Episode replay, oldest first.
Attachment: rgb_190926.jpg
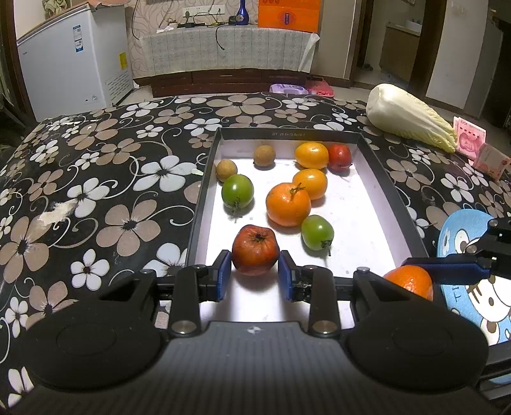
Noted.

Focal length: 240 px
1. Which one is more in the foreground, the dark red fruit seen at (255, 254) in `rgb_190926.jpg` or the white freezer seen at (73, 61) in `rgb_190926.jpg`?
the dark red fruit
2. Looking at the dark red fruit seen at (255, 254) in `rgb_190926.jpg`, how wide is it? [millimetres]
~31 mm
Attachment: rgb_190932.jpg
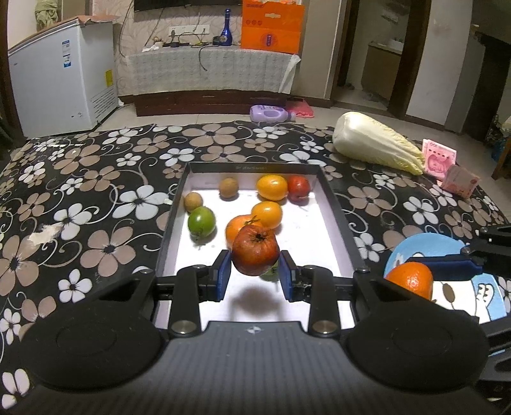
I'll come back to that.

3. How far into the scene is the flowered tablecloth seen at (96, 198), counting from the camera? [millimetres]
~285 mm
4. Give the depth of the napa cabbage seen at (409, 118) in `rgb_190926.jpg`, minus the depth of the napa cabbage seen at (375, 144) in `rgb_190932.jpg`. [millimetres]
-53 mm
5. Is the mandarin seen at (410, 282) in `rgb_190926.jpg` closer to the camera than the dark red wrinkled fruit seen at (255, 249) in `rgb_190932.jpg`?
yes
